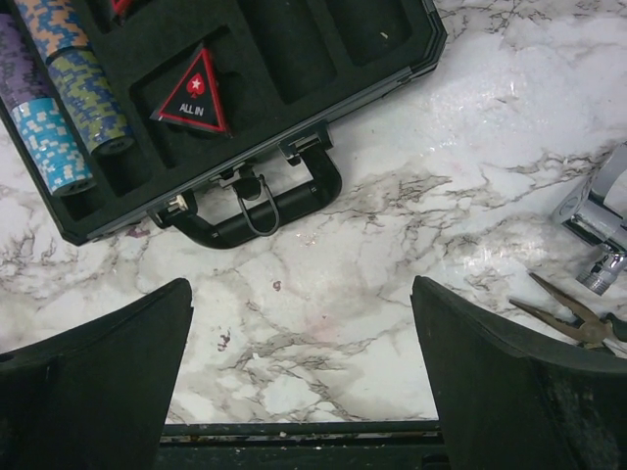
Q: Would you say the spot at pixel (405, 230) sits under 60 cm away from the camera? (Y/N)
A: Y
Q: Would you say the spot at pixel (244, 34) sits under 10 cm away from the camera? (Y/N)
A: N
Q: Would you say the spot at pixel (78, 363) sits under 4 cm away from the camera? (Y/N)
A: N
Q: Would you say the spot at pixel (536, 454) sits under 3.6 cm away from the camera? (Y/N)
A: N
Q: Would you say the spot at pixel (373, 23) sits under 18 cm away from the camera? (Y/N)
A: N
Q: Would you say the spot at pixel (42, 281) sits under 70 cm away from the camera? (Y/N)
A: Y
